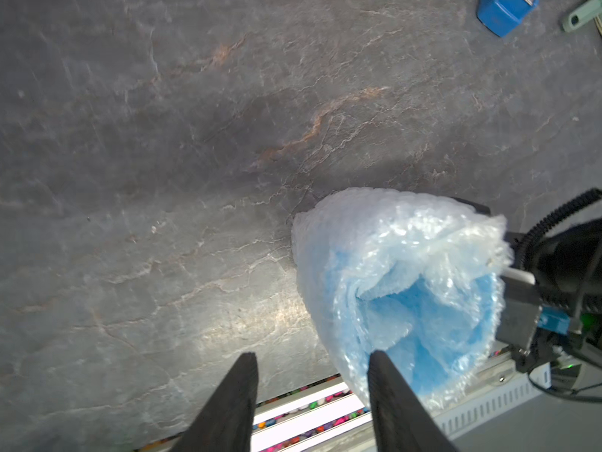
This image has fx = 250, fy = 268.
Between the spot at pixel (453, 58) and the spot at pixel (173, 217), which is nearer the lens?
The spot at pixel (173, 217).
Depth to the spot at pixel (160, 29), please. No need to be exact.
About 237 millimetres.
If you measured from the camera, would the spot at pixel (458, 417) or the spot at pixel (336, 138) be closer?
The spot at pixel (336, 138).
